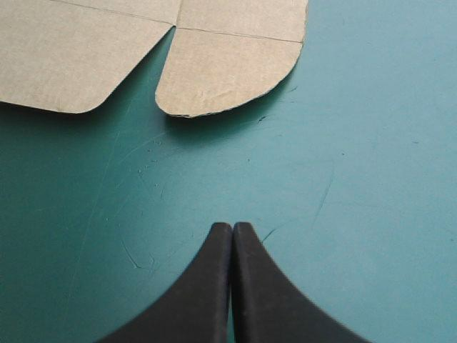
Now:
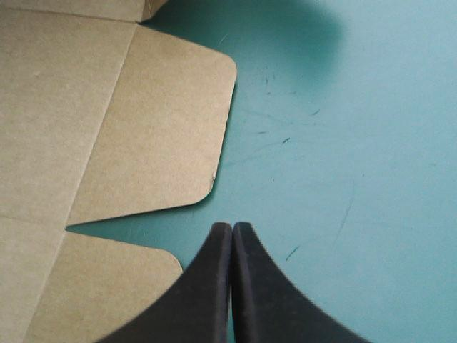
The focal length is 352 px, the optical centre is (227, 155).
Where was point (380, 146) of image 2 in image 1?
[360, 124]
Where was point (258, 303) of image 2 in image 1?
on the gripper
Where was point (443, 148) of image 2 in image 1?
[424, 126]
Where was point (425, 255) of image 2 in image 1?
[408, 236]
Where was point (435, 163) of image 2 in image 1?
[417, 141]
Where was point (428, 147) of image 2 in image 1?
[410, 124]
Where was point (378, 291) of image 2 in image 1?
[359, 275]
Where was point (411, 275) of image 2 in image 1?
[393, 257]
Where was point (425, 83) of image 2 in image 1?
[406, 59]
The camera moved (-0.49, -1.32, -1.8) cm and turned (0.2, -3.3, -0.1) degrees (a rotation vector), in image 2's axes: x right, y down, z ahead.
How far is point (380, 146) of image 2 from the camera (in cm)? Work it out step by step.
Same point in image 1: (360, 124)
Lens distortion: small
With the camera's turn undone = (360, 124) rotated by (-0.2, 3.3, 0.1) degrees = (384, 125)
Parallax in y = 125 - 146 = -21 px
Pixels from centre = 125 - 155 = -30 px
Depth = (focal length * move down - pixels from centre * move ahead) / parallax = (352 * (-1.32) - (-30) * (-1.8)) / (-21) = (-464.64 - 54) / (-21) = -518.64 / (-21) = 24.7 cm
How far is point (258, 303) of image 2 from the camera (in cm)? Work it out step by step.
Same point in image 1: it moves with the camera, so can't triangulate
Depth by eye ~ 7.3 cm
